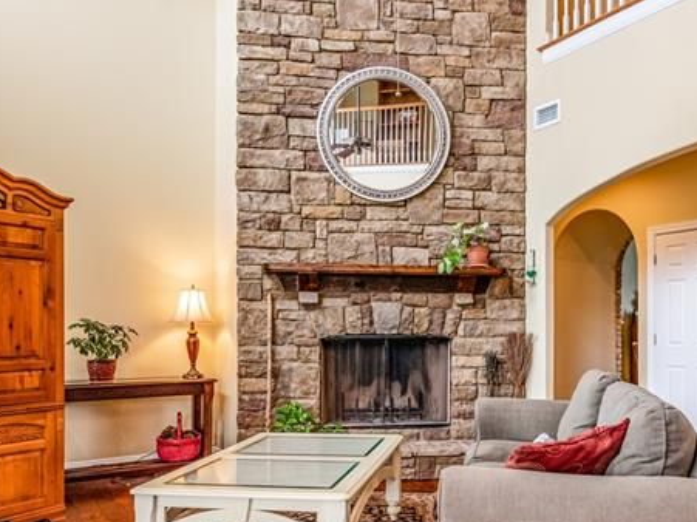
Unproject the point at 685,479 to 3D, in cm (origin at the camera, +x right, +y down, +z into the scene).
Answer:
(105, 68, 196)

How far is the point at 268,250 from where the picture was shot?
5.38 m

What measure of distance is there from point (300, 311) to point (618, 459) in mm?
3434

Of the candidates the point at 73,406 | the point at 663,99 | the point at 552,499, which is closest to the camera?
the point at 552,499

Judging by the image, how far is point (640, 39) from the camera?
4.34m

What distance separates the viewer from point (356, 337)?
534 cm

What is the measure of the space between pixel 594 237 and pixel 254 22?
12.0ft

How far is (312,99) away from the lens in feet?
18.1

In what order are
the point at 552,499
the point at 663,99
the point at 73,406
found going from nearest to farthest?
the point at 552,499
the point at 663,99
the point at 73,406

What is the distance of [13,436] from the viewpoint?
12.8 feet

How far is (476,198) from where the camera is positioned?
5385 mm

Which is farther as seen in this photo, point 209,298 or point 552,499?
point 209,298

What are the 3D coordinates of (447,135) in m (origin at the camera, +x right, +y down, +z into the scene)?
(0.80, -0.97, 5.37)

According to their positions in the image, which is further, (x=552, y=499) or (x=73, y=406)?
(x=73, y=406)

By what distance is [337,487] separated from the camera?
2.73 metres

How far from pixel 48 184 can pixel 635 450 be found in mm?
4578

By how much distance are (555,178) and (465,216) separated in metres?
0.75

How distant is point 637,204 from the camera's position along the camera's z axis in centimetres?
599

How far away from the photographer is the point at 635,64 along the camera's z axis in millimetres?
4357

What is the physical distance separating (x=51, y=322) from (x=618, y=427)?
10.6 ft

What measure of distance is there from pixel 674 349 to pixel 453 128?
8.79 feet

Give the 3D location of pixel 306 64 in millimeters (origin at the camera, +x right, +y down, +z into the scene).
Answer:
(-284, -1509, 5531)

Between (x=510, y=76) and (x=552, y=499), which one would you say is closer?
(x=552, y=499)
